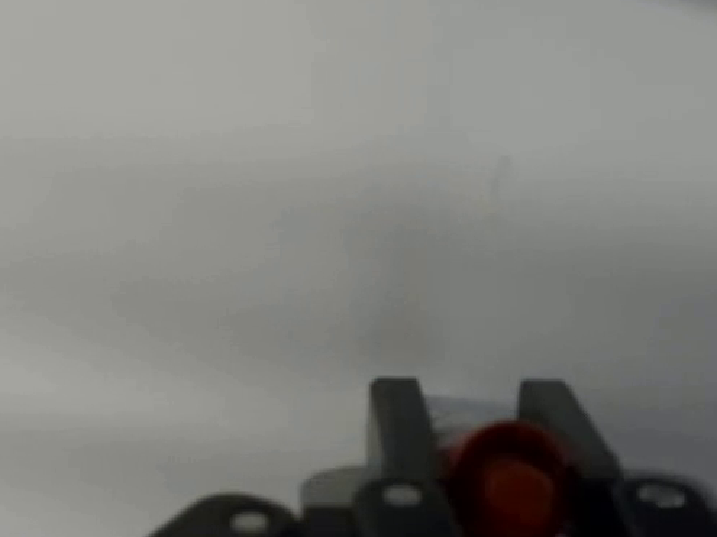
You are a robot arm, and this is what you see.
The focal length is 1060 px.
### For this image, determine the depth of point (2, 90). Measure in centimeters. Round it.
23 cm

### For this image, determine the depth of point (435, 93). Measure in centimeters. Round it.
23 cm

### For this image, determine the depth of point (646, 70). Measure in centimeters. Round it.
23 cm

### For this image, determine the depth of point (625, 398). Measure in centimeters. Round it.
26 cm

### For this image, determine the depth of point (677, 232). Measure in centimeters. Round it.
24 cm

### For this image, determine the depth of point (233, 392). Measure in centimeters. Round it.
25 cm

